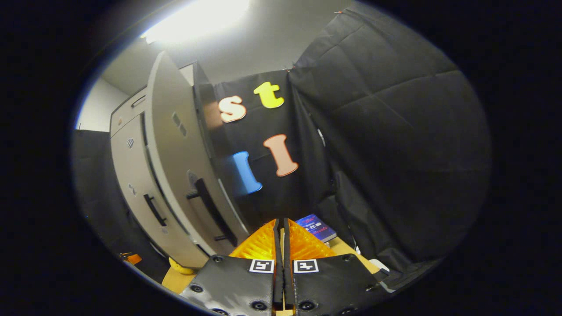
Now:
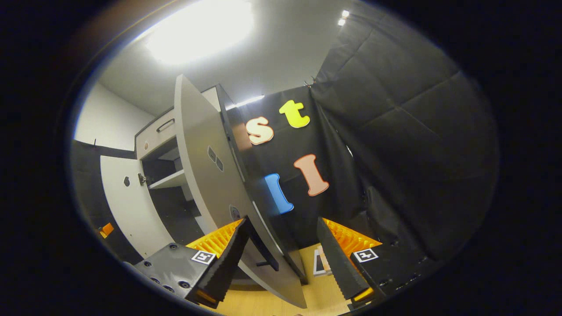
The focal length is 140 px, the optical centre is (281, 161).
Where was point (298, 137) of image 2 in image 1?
[270, 117]
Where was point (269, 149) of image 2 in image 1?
[240, 128]
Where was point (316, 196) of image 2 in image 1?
[284, 177]
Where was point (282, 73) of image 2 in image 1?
[264, 55]
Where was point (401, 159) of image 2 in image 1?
[372, 145]
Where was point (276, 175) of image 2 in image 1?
[245, 153]
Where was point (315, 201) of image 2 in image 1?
[284, 182]
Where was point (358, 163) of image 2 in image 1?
[328, 147]
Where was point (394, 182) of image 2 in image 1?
[364, 168]
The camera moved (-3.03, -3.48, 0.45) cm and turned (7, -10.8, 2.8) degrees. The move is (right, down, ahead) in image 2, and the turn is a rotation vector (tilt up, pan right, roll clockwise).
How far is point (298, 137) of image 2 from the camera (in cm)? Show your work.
Same point in image 1: (270, 117)
Lens distortion: too large to triangulate
Estimated depth ≈ 97.4 cm
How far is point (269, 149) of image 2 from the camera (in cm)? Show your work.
Same point in image 1: (240, 128)
Lens distortion: too large to triangulate
Estimated depth ≈ 92.9 cm
